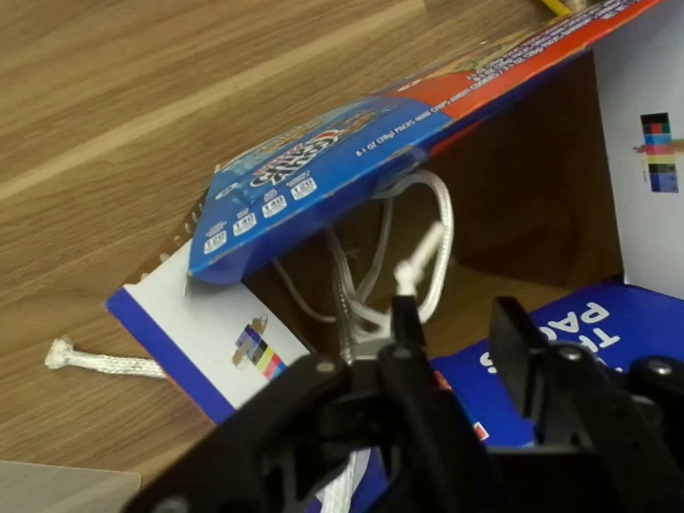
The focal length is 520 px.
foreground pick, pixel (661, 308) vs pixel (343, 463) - pixel (343, 463)
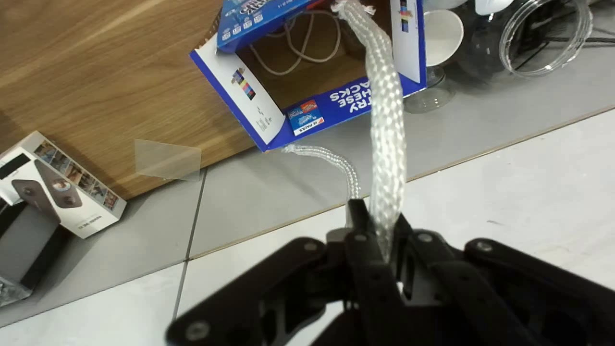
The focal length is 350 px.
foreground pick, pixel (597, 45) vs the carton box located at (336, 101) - the carton box located at (336, 101)
